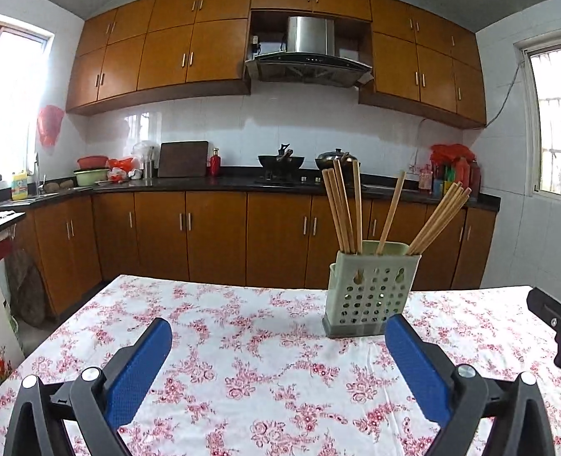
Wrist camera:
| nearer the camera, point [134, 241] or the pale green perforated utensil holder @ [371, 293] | the pale green perforated utensil holder @ [371, 293] |
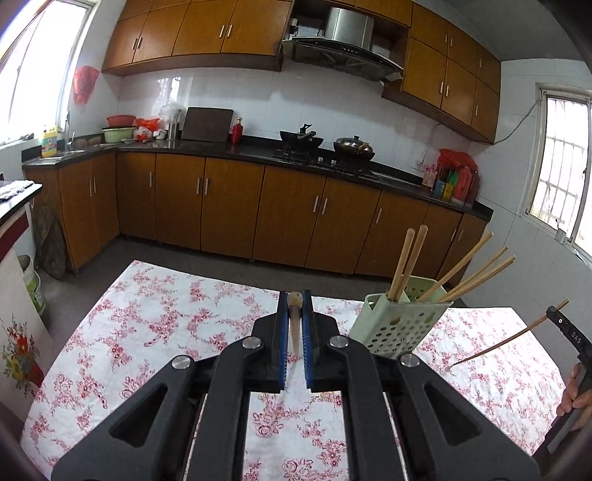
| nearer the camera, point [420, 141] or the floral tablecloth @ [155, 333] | the floral tablecloth @ [155, 333] |
